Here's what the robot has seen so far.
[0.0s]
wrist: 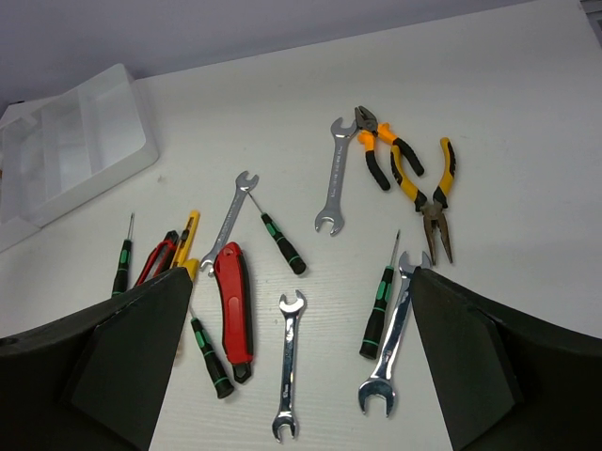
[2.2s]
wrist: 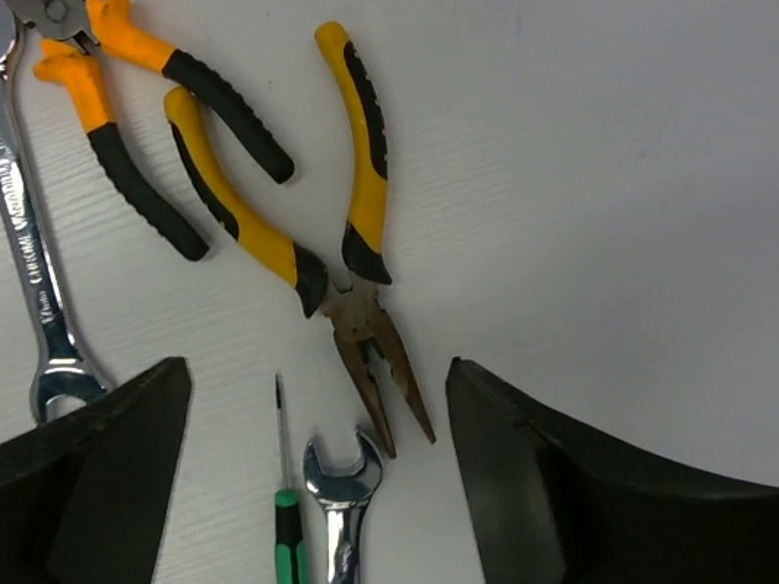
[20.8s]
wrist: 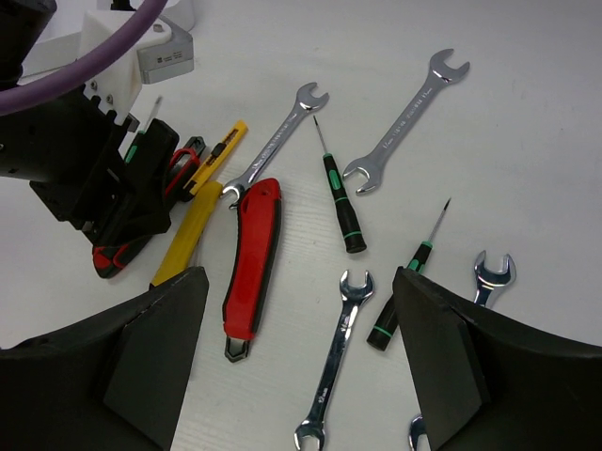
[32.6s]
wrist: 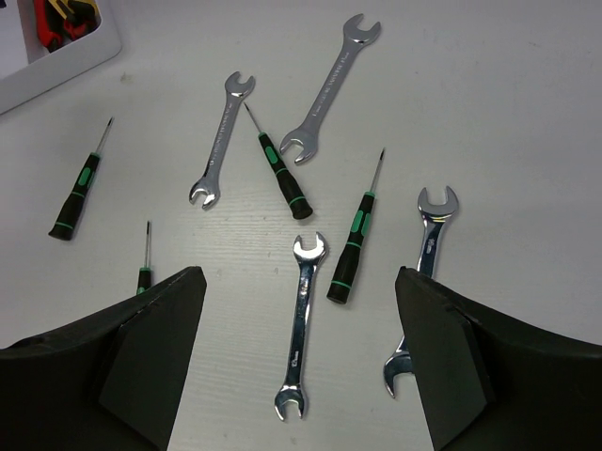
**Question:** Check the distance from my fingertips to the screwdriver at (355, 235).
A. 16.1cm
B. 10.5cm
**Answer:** A. 16.1cm

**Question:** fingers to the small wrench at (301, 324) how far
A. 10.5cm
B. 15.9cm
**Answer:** B. 15.9cm

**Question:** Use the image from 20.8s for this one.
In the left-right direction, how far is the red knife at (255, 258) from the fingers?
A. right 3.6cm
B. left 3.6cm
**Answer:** B. left 3.6cm

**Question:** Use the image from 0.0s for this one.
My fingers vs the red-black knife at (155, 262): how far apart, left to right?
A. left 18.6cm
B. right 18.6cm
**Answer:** A. left 18.6cm

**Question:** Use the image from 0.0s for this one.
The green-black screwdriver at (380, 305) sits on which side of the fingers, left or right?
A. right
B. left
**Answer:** A. right

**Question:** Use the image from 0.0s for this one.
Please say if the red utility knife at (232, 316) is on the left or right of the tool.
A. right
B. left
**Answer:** B. left

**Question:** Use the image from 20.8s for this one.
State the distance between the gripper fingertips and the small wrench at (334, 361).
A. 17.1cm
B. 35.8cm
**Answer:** A. 17.1cm

